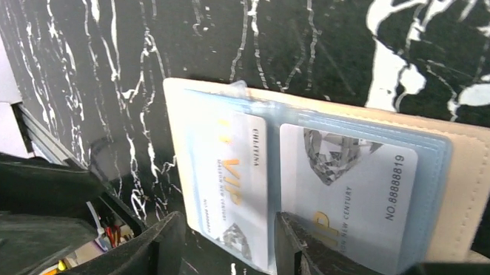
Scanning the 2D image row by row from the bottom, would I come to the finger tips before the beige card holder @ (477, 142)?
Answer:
yes
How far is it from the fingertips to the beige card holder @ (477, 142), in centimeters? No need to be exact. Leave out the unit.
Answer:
10
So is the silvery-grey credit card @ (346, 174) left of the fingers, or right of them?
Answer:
right
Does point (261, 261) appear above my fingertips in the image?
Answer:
no
